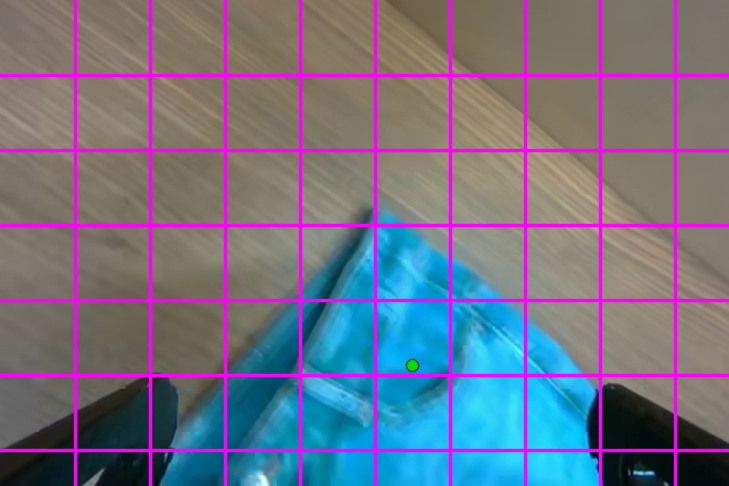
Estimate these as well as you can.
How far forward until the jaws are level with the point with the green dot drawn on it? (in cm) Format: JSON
{"value_cm": 15.1}
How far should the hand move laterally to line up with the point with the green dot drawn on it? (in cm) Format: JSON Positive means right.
{"right_cm": 1.7}
